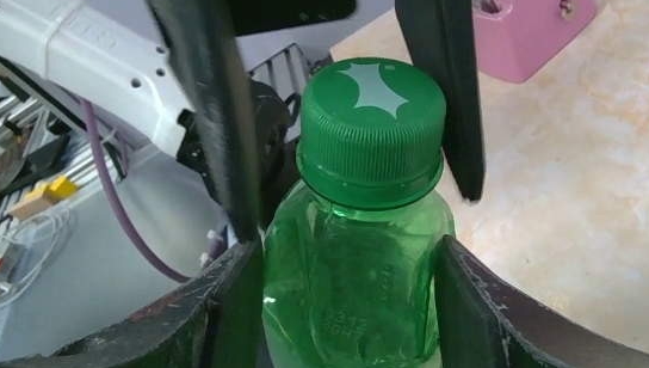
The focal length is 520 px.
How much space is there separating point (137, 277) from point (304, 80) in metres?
0.301

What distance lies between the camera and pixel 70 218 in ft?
2.468

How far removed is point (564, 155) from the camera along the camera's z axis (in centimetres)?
38.0

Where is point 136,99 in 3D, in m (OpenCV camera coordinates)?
(-0.136, -0.062, 0.387)

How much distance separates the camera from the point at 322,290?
0.397ft

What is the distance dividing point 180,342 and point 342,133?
4.4 cm

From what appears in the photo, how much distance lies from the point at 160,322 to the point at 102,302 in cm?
55.5

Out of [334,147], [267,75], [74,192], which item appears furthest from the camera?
[74,192]

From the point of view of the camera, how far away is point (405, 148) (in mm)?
96

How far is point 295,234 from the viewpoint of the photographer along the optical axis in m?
0.122

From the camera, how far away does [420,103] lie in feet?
0.330

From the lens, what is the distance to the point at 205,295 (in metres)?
0.100

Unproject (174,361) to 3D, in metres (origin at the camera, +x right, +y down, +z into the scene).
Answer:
(-0.020, 0.024, 0.071)

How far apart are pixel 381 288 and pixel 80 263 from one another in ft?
2.084

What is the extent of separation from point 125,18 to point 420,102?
0.655 m

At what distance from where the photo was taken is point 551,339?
7.5cm

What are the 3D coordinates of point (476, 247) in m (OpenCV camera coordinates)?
(0.113, 0.047, 0.376)

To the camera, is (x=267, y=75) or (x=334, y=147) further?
(x=267, y=75)

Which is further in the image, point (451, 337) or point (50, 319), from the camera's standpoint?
point (50, 319)

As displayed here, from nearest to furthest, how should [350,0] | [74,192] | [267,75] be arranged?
[350,0] < [267,75] < [74,192]

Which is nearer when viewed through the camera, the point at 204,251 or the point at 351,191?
the point at 351,191

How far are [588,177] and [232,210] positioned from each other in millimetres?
327

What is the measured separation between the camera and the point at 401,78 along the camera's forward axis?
0.350 feet
